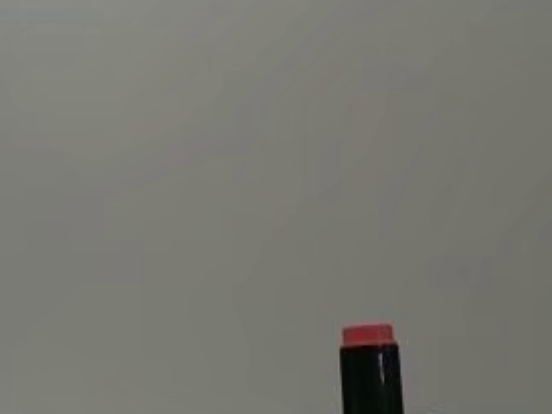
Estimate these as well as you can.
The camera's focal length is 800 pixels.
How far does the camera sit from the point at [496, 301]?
Close to 35.9 cm.
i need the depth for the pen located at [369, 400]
I'd estimate 15.4 cm.
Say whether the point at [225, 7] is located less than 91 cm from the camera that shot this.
yes
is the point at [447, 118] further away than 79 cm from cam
no
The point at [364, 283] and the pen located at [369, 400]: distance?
That's roughly 24.8 cm.
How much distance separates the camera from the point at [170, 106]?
Roughly 46.6 cm from the viewpoint.
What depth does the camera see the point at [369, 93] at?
Approximately 38.8 cm.
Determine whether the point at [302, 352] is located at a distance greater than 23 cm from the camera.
yes
